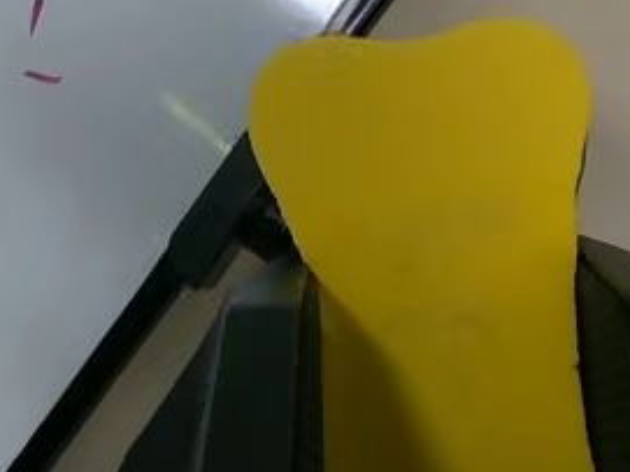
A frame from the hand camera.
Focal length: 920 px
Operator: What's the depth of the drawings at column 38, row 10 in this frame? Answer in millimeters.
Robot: 160 millimeters
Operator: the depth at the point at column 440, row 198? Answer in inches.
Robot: 3.6 inches
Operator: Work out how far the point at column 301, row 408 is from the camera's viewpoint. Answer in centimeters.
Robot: 7.4 centimeters
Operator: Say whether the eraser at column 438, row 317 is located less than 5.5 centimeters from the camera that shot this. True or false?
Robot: false
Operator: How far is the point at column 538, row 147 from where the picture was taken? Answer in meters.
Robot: 0.093 meters
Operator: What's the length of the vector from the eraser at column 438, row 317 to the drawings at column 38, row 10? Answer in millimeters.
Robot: 104 millimeters
